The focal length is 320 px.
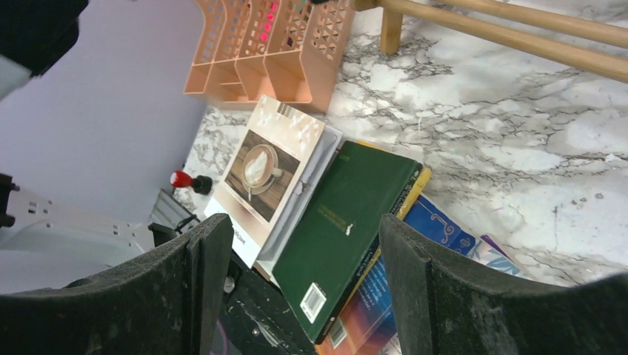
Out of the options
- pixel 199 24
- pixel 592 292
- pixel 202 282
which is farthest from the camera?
pixel 199 24

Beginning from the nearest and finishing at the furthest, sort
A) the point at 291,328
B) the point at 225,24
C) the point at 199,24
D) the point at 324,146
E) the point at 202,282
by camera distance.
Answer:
the point at 202,282 < the point at 324,146 < the point at 291,328 < the point at 225,24 < the point at 199,24

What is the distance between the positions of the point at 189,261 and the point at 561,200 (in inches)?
13.77

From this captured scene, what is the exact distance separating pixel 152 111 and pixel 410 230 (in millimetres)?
777

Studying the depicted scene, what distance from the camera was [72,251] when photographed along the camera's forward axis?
432 millimetres

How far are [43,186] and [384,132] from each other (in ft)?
2.259

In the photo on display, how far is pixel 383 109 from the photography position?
460 mm

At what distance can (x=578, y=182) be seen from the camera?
30.5cm

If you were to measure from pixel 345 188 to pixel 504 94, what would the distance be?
21.3cm

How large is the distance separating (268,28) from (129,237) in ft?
1.530

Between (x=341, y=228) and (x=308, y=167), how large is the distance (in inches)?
3.80

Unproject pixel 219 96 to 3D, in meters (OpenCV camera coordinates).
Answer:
(-0.192, -0.166, 0.639)

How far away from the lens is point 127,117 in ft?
2.344

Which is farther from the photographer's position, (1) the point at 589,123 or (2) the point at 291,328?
(2) the point at 291,328

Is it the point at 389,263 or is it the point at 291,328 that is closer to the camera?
the point at 389,263

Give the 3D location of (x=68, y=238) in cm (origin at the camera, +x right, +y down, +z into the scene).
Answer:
(-32.1, 7.7, 41.2)

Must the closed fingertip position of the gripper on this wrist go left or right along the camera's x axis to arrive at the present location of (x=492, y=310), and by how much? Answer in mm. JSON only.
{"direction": "right", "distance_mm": 34}

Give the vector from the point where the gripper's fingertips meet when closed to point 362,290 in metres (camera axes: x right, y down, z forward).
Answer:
(0.056, 0.101, 0.197)

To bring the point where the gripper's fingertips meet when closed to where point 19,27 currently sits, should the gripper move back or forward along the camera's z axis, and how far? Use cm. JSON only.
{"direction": "forward", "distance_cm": 5.8}

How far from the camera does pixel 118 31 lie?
652 millimetres

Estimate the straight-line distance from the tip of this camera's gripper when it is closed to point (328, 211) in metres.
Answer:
0.263

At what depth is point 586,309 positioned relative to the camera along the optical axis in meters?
0.038

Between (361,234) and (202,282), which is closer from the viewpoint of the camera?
(202,282)

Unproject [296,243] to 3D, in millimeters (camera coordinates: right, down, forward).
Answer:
(-26, 87, 436)

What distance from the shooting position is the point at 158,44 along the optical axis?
70.9 centimetres

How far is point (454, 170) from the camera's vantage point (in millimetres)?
380

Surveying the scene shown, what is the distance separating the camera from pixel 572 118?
12.54 inches
